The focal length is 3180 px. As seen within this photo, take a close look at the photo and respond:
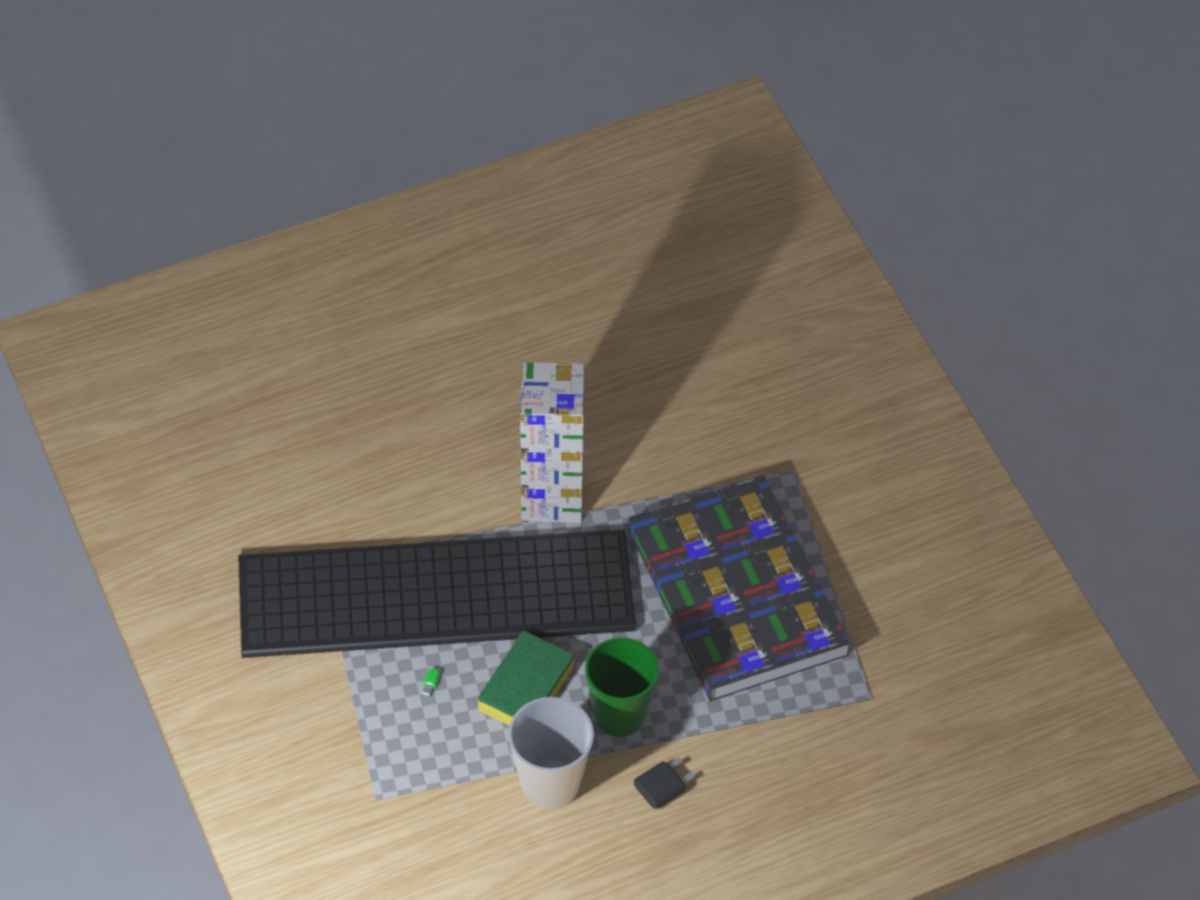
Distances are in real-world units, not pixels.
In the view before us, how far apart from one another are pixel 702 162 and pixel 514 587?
2.215ft

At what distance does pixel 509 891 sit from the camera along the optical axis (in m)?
3.330

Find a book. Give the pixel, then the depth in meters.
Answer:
(737, 587), 3.523 meters

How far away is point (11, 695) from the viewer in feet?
13.876

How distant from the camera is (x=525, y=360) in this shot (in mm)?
3734

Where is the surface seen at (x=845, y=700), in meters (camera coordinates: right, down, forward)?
(0.268, 0.273, 3.469)

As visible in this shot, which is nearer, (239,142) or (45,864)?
(45,864)

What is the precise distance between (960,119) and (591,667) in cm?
171.9

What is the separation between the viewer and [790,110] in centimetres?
485.1

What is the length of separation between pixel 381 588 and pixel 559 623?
20.2 centimetres

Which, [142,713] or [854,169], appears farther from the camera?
[854,169]

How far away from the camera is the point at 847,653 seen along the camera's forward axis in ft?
11.493

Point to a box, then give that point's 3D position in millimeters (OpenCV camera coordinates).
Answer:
(552, 441), at (-52, -9, 3471)

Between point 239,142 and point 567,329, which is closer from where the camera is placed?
point 567,329

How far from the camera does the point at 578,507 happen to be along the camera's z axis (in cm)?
357.4

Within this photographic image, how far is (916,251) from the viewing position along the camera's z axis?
4694 mm

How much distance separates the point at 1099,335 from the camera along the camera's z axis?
4.609 metres

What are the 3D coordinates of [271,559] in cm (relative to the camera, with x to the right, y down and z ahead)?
(-36.6, 12.2, 354.4)

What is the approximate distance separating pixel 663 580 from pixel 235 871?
0.574 m
